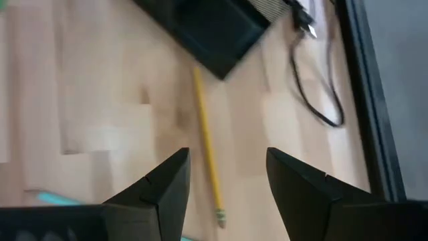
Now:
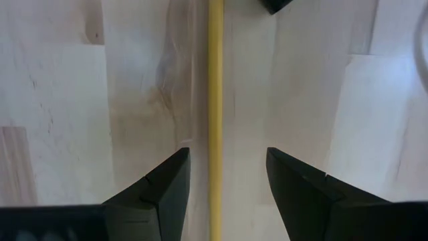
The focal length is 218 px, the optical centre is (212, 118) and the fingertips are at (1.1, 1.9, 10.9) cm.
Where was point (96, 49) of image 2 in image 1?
[146, 107]
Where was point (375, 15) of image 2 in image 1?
[267, 76]
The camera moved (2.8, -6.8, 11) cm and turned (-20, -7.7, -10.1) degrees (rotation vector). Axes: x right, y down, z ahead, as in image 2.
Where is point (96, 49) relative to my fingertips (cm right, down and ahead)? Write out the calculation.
Match in image 1: (146, 107)
Lens distortion: small
With the camera's turn undone = (146, 107) rotated by (20, 7.7, 10.1) degrees = (183, 18)
Parallax in x = 183 - 96 = 87 px
Pixels from centre = 183 - 212 = -29 px
Depth = (focal length * move right - pixels from centre * move ahead) / parallax = (218 * 2.8 - (-29) * 11) / 87 = (610.4 - (-319)) / 87 = 929.4 / 87 = 10.7 cm
Right of the camera = (x - centre x) * depth / focal length = (96 - 212) * 10.7 / 218 = -5.7 cm
Down from the camera = (y - centre y) * depth / focal length = (49 - 118) * 10.7 / 218 = -3.4 cm
Offset = (right, down, depth) - fingertips = (-5.7, -3.4, 10.7) - (1.1, 1.9, 10.9) = (-6.8, -5.3, -0.2) cm
Is that point where the fingertips would close? no
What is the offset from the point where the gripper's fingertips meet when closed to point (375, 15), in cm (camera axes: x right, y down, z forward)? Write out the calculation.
Match in image 1: (267, 76)
Lens distortion: small
With the camera's turn undone = (267, 76) rotated by (20, 7.7, 10.1) degrees = (325, -1)
Parallax in x = 325 - 375 = -50 px
Pixels from centre = 325 - 212 = 113 px
Depth = (focal length * move right - pixels from centre * move ahead) / parallax = (218 * 2.8 - 113 * 11) / (-50) = (610.4 - 1243) / (-50) = -632.6 / (-50) = 12.7 cm
Right of the camera ≈ 9.6 cm
Down from the camera ≈ -6.1 cm
Offset = (right, down, depth) - fingertips = (9.6, -6.1, 12.7) - (1.1, 1.9, 10.9) = (8.5, -8.0, 1.8) cm
Is that point where the fingertips would close? no
